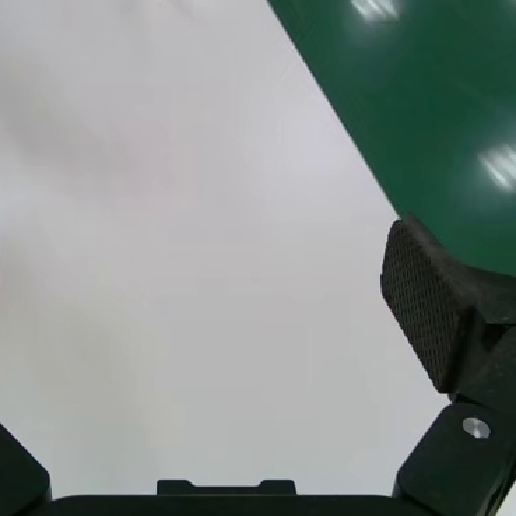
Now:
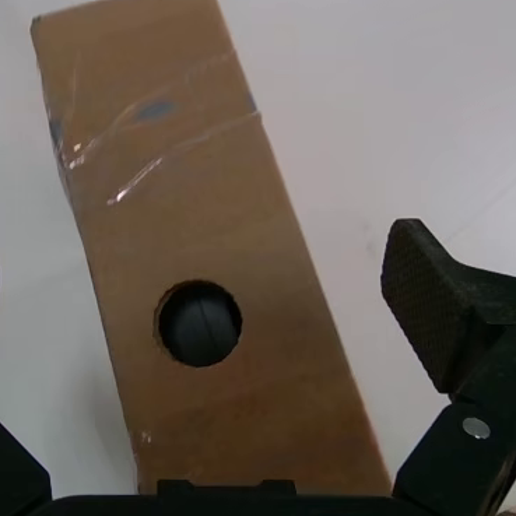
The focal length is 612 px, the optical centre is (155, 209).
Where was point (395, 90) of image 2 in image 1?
[374, 470]
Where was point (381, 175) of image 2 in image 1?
out of view
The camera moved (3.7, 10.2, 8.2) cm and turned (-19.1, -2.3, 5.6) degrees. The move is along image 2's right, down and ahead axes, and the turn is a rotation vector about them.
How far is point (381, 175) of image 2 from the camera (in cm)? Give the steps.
In image 1: out of view, so can't triangulate
Depth ≈ 39.9 cm
